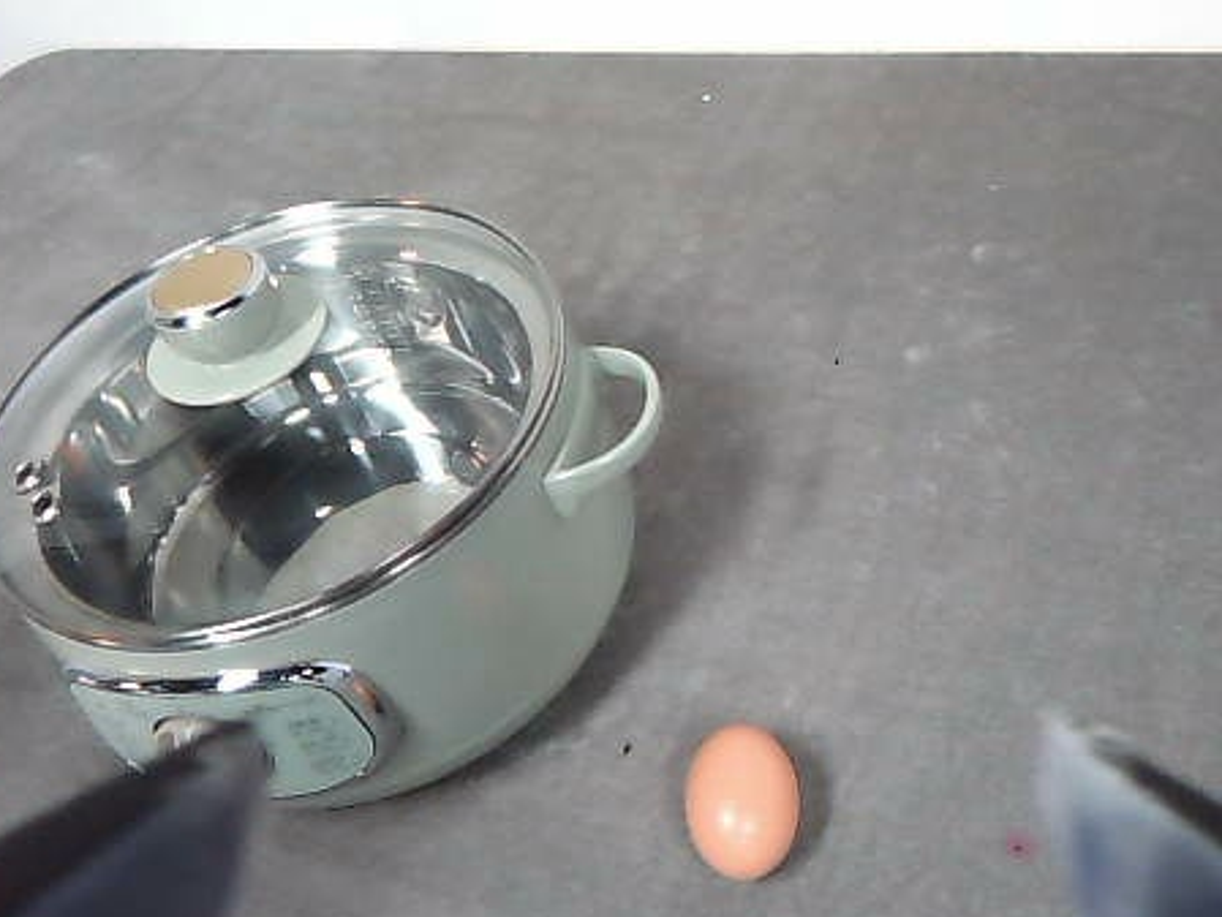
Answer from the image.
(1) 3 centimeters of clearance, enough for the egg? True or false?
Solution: False
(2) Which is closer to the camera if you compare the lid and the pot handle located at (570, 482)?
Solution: The pot handle
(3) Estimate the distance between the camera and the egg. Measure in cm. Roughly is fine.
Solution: Approx. 44 centimeters
